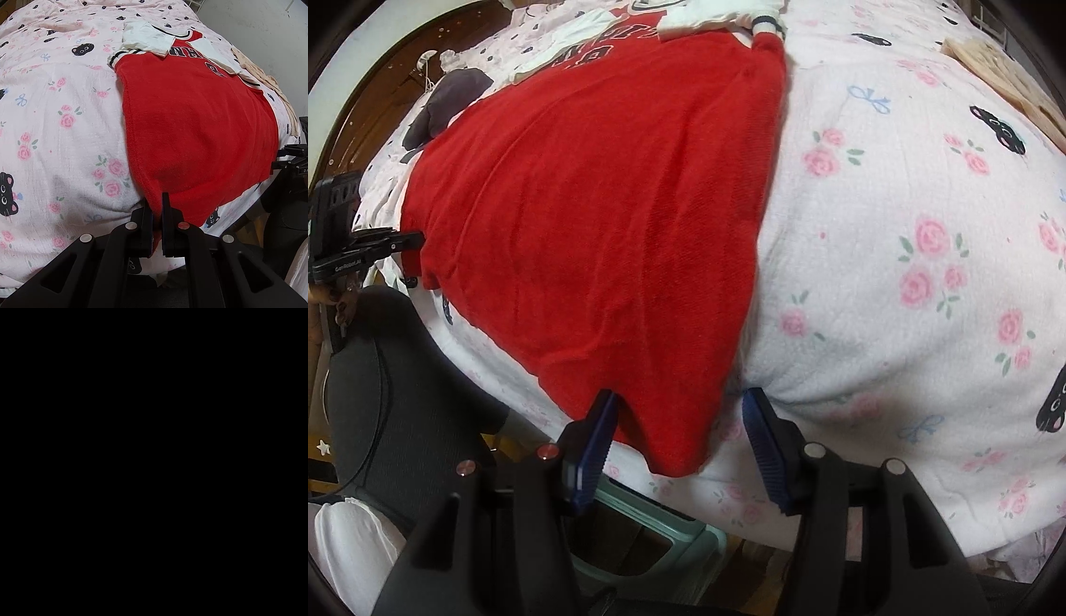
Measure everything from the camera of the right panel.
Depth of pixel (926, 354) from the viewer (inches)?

2.6 in

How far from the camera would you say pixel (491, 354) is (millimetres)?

190 mm

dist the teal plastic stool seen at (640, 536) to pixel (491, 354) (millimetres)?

372 mm

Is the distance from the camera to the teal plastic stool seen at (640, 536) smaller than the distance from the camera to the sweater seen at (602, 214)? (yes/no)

no

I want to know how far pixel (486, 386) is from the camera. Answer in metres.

0.233 m

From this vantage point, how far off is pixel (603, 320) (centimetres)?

10.8 cm

